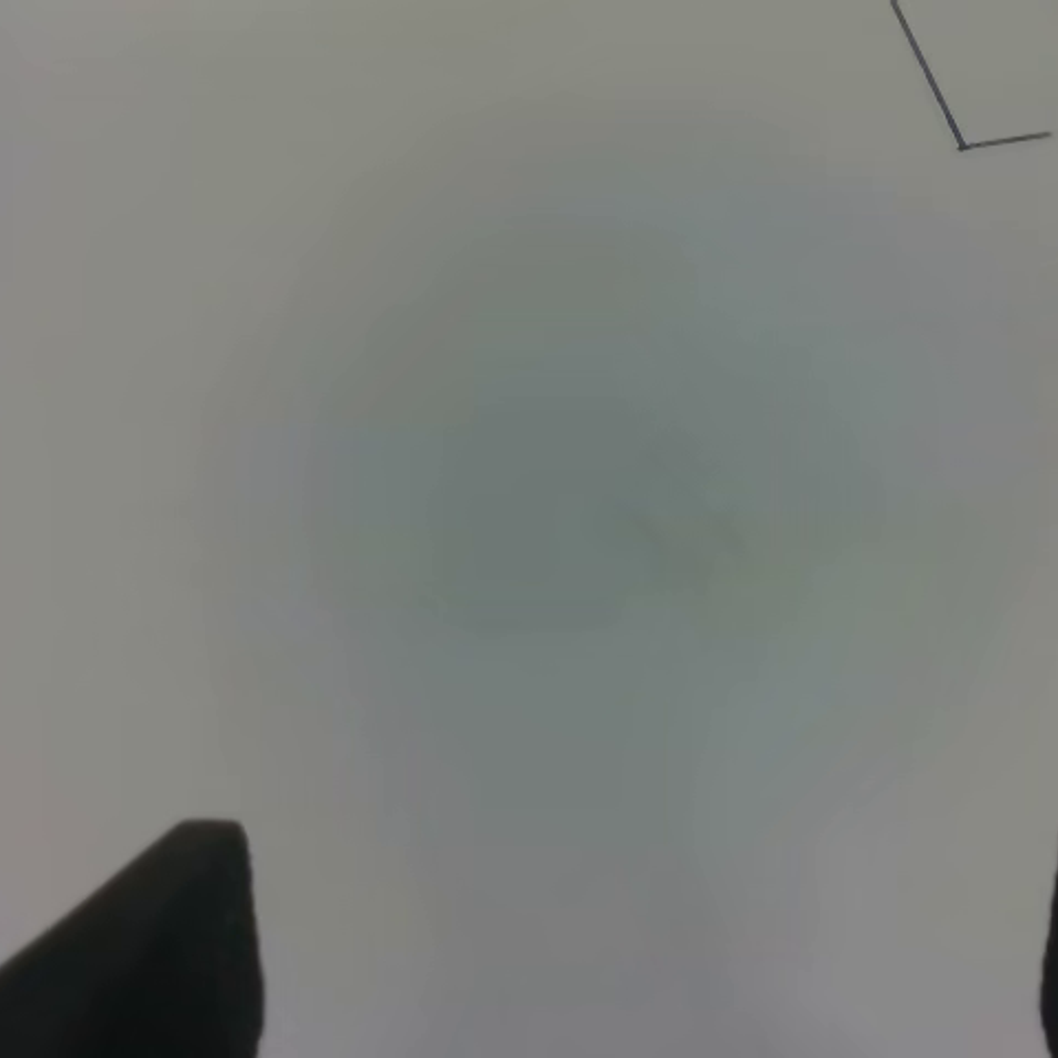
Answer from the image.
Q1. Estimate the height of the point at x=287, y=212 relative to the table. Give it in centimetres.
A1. 0.0

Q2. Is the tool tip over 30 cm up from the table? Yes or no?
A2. no

